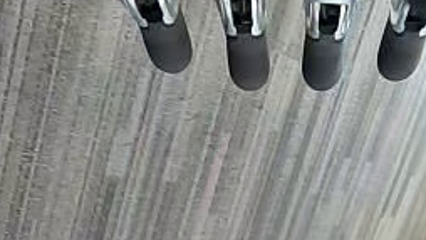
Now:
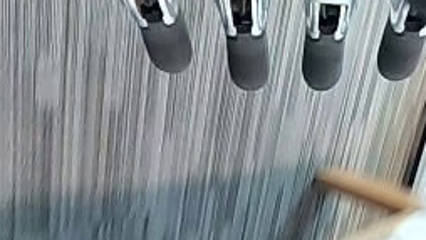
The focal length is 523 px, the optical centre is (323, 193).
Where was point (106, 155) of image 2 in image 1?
[155, 226]
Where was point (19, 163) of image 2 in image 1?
[77, 227]
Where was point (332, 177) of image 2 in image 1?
out of view
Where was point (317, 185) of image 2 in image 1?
out of view
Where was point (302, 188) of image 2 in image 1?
out of view
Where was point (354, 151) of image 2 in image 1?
out of view
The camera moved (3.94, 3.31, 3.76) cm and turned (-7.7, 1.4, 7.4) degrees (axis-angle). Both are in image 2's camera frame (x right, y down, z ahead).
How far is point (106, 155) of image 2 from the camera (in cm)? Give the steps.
In image 1: (155, 226)
Lens distortion: small
Corrected for the turn = (155, 226) rotated by (7.7, -1.4, -7.4) degrees = (142, 178)
Parallax in x = 142 − 106 = 36 px
Pixels from centre = 142 − 323 = -181 px
Depth = (focal length × move right − pixels from centre × move ahead) / parallax = (523 × 3.94 − (-181) × 3.76) / 36 = (2060.62 − (-680.56)) / 36 = 2741.18 / 36 = 76.1 cm
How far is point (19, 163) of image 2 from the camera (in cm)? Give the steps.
In image 1: (77, 227)
Lens distortion: small
Corrected for the turn = (77, 227) rotated by (7.7, -1.4, -7.4) degrees = (64, 189)
Parallax in x = 64 − 19 = 45 px
Pixels from centre = 64 − 323 = -259 px
Depth = (focal length × move right − pixels from centre × move ahead) / parallax = (523 × 3.94 − (-259) × 3.76) / 45 = (2060.62 − (-973.84)) / 45 = 3034.46 / 45 = 67.4 cm
